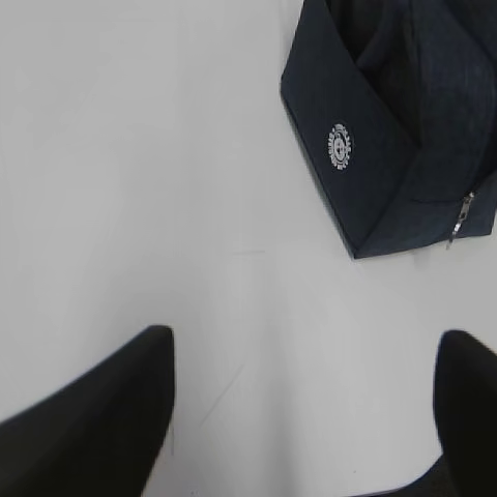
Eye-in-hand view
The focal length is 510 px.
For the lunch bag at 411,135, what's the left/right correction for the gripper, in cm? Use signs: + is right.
+4.1
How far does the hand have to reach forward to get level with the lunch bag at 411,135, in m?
0.099
